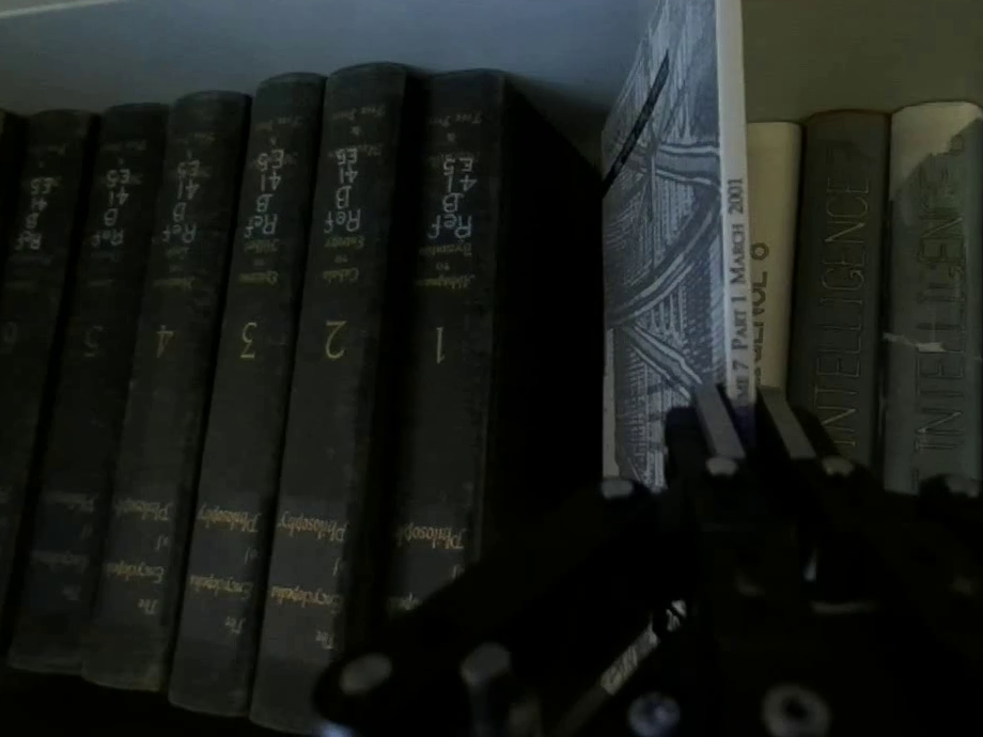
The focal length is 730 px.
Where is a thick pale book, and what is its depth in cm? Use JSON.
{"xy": [936, 236], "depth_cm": 32.0}
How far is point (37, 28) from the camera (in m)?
0.326
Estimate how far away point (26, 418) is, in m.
0.368
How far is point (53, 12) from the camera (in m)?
0.313
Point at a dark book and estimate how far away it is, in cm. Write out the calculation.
Position in the image: (128, 642)
Edge pixels: (122, 686), (217, 92)
Span in the image = sqrt((217 - 122)^2 + (686 - 92)^2) = 602 px
Physical span: about 28.1 cm
Depth = focal length * physical span / span in the image = 730 * 28.1 / 602 = 34.1 cm
